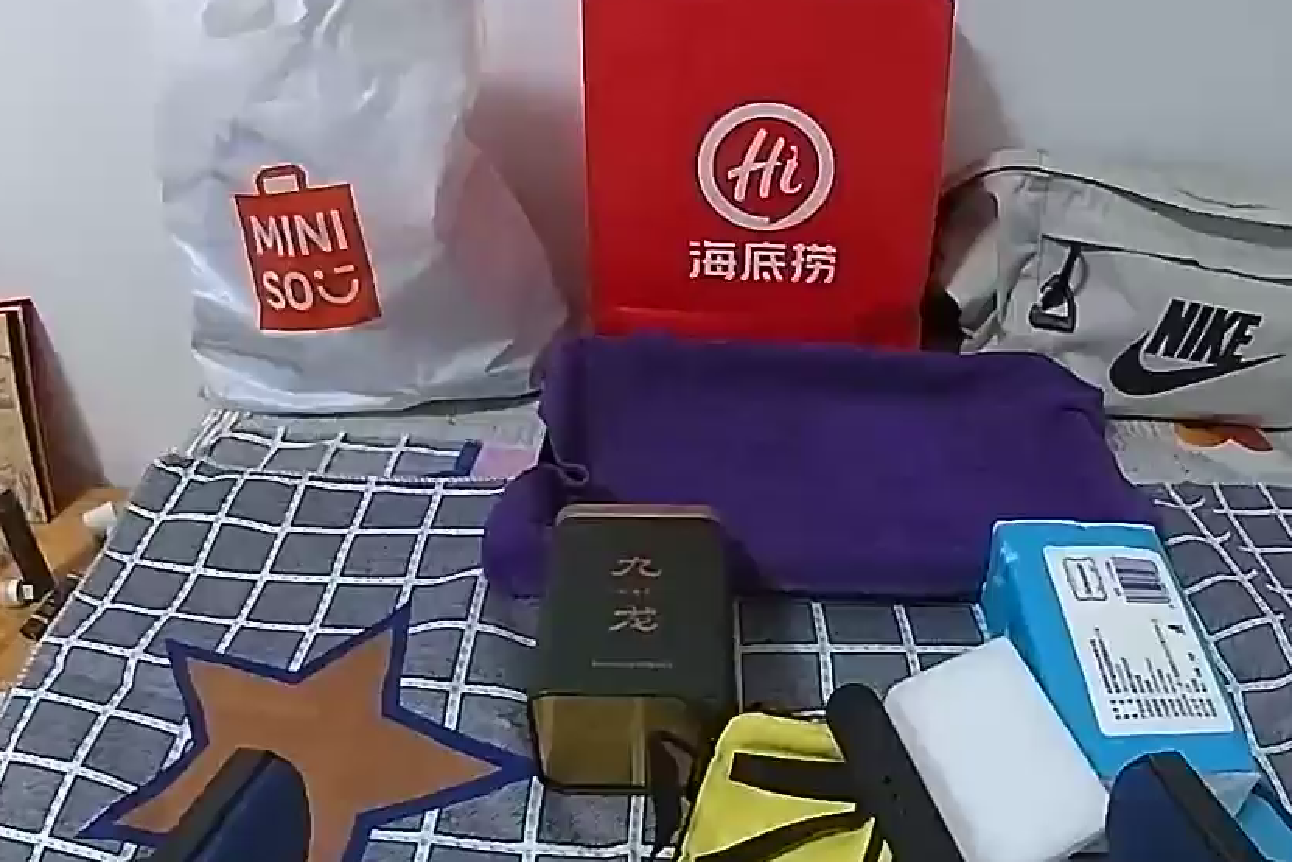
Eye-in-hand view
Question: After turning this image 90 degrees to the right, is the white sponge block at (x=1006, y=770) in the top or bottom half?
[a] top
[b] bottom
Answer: [b]

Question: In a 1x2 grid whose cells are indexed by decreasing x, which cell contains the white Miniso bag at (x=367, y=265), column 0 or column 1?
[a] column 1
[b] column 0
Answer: [a]

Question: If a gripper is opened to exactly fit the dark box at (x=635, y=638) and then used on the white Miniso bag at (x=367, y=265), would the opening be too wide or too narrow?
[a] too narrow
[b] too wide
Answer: [a]

